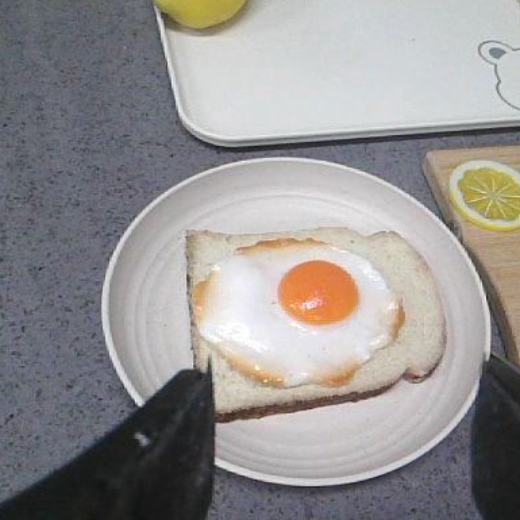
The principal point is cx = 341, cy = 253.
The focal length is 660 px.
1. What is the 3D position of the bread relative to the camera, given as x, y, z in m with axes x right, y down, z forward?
(0.037, 0.052, 0.341)
